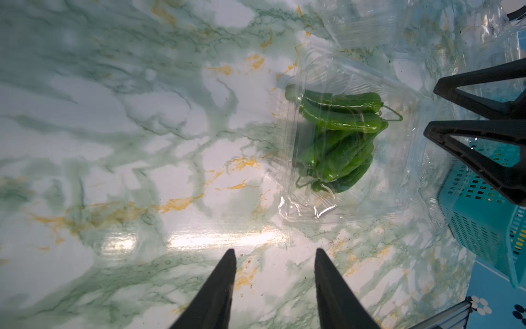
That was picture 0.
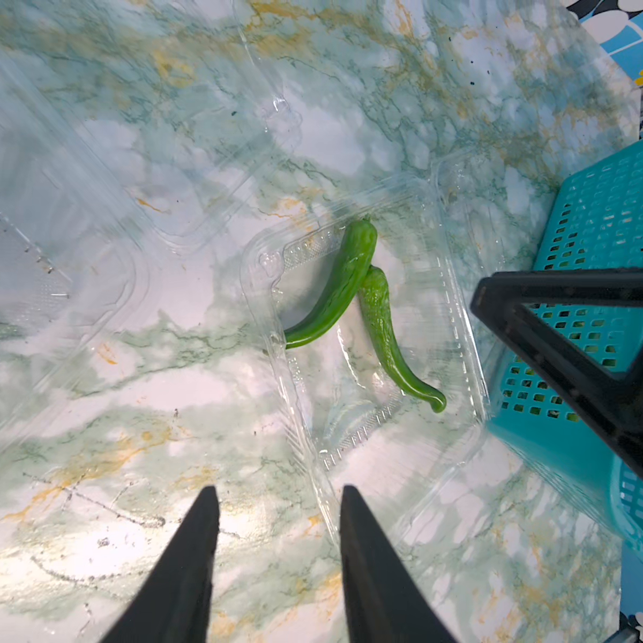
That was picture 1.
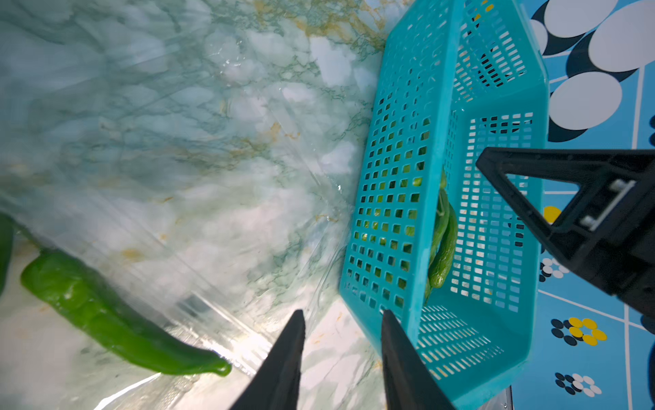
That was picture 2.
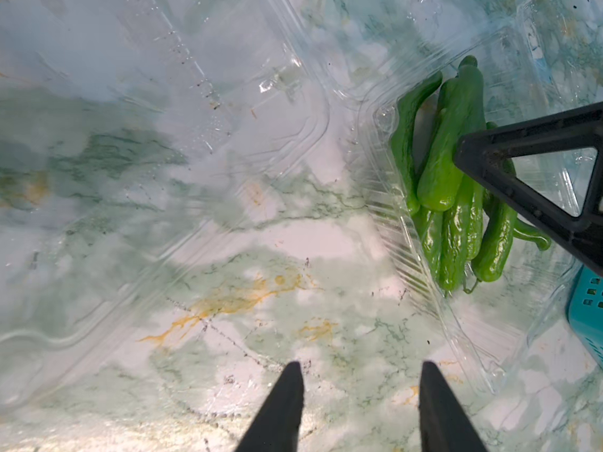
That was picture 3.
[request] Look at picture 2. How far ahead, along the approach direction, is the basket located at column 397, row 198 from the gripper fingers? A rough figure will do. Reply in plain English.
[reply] Roughly 84 millimeters ahead of the tips.
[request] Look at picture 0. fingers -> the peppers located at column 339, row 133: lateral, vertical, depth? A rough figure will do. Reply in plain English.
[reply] About 70 millimeters right, 20 millimeters up and 117 millimeters forward.
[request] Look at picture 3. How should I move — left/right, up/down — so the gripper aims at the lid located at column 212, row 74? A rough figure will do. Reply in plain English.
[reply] Just 68 millimeters left and 53 millimeters up.
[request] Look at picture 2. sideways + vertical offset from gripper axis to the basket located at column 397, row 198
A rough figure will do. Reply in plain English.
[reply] 43 millimeters right and 10 millimeters up should do it.
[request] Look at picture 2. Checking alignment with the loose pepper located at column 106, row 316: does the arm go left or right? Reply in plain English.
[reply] The loose pepper located at column 106, row 316? left.
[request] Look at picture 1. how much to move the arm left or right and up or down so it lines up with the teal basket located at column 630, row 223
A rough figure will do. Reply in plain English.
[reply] Go 290 millimeters right and 10 millimeters up.
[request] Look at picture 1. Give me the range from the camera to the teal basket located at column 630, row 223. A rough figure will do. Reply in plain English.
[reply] The camera is 291 millimeters from the teal basket located at column 630, row 223.
